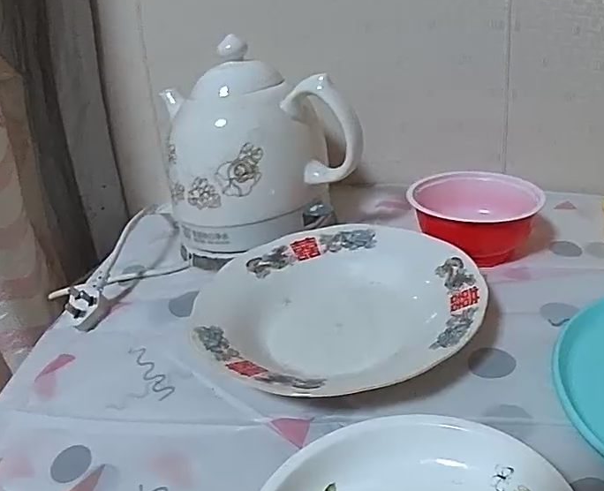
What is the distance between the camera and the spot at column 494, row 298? 388 millimetres.
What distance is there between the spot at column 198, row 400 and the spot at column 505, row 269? 263 millimetres.
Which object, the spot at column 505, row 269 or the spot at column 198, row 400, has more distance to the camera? The spot at column 505, row 269.
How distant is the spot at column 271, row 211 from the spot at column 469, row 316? 208 millimetres.
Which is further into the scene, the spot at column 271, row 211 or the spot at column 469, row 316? The spot at column 271, row 211.
